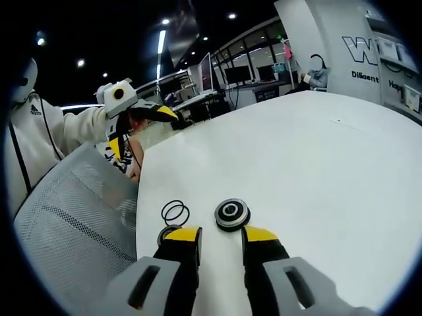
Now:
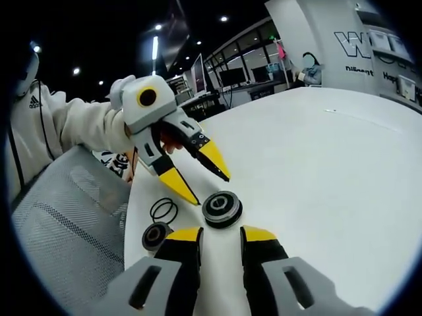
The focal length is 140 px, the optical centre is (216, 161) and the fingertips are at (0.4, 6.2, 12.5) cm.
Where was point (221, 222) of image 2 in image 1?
[232, 227]
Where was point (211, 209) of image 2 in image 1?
[224, 215]
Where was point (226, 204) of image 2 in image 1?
[237, 211]
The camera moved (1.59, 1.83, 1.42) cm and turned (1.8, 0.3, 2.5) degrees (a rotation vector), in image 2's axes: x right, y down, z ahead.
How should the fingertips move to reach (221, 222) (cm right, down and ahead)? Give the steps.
Same point in image 1: (232, 227)
Lens distortion: small
Corrected for the turn = (232, 227) rotated by (-1.8, -0.3, -2.5) degrees = (235, 232)
Shift in x = 235 - 221 = 14 px
Pixels from centre = 235 - 216 = 19 px
Depth = (focal length × move right - pixels from centre × move ahead) / shift = (140 × 1.59 - 19 × 1.42) / 14 = (222.6 - 26.98) / 14 = 195.62 / 14 = 14.0 cm
Right of the camera ≈ 0.6 cm
Down from the camera ≈ 6.6 cm
Offset = (right, down, depth) - fingertips = (0.6, 6.6, 14.0) - (0.4, 6.2, 12.5) = (0.2, 0.4, 1.5) cm
Between the fingers? maybe
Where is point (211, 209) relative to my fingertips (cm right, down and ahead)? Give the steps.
Same point in image 1: (224, 215)
Lens distortion: small
Corrected for the turn = (224, 215) rotated by (-1.8, -0.3, -2.5) degrees = (226, 220)
Shift in x = 226 - 211 = 15 px
Pixels from centre = 226 - 216 = 10 px
Depth = (focal length × move right - pixels from centre × move ahead) / shift = (140 × 1.59 - 10 × 1.42) / 15 = (222.6 - 14.2) / 15 = 208.4 / 15 = 13.9 cm
Right of the camera = (x - centre x) × depth / focal length = (211 - 216) × 13.9 / 140 = -0.5 cm
Down from the camera = (y - centre y) × depth / focal length = (209 - 161) × 13.9 / 140 = 4.8 cm
Offset = (right, down, depth) - fingertips = (-0.5, 4.8, 13.9) - (0.4, 6.2, 12.5) = (-0.9, -1.4, 1.4) cm
Between the fingers? maybe
